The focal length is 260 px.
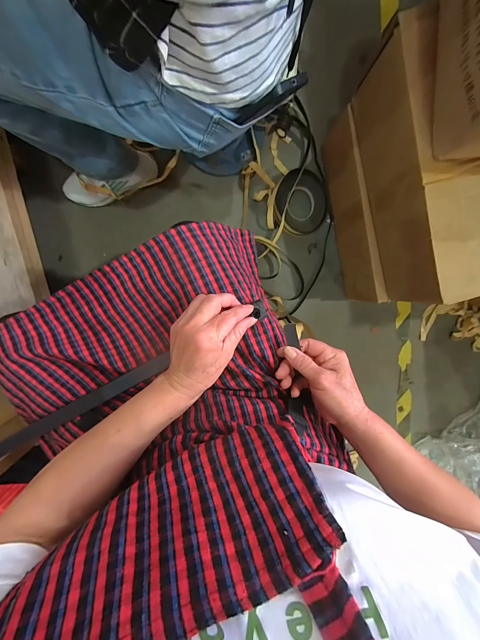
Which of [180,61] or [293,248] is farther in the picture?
[293,248]

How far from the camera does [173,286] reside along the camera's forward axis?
1.053 ft

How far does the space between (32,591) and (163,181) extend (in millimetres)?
778

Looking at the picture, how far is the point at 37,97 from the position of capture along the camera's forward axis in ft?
1.092

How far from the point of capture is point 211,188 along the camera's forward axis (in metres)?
0.709

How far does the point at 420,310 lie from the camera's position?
2.588 feet

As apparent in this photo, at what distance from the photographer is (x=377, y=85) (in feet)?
1.487

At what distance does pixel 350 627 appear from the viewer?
11.8 cm

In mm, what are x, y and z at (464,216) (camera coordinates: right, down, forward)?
(371, -171, 429)

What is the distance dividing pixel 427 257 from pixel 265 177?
42.8cm

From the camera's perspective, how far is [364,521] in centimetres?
16.3

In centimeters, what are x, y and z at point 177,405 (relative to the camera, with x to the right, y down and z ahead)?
(-6.5, 8.9, 27.0)

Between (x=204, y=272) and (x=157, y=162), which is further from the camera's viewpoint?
(x=157, y=162)

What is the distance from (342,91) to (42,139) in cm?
73.6

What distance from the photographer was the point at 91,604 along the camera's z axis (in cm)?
13.8

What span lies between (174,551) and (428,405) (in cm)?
97.1

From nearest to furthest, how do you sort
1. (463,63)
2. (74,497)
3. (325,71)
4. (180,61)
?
(74,497)
(180,61)
(463,63)
(325,71)

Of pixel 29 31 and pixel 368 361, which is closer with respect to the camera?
pixel 29 31

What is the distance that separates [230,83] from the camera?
0.284 m

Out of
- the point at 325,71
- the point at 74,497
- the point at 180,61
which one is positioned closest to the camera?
the point at 74,497

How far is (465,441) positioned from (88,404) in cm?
109.3

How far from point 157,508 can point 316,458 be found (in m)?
0.181

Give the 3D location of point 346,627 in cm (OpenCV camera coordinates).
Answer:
(4.9, 14.0, 11.9)
